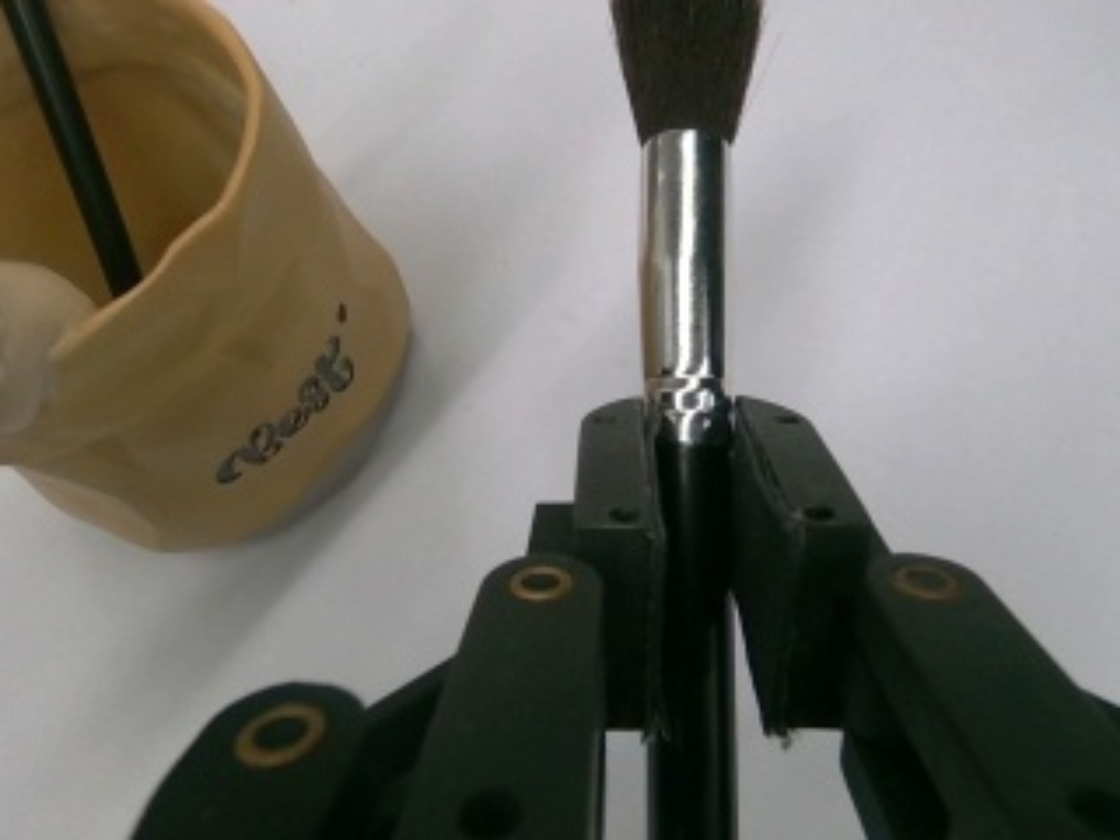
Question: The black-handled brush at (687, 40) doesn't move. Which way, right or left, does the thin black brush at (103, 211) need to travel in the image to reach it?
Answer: right

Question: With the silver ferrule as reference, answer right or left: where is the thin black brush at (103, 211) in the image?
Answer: left

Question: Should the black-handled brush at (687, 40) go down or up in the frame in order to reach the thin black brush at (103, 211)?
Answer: down

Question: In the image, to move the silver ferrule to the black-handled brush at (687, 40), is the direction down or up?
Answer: up

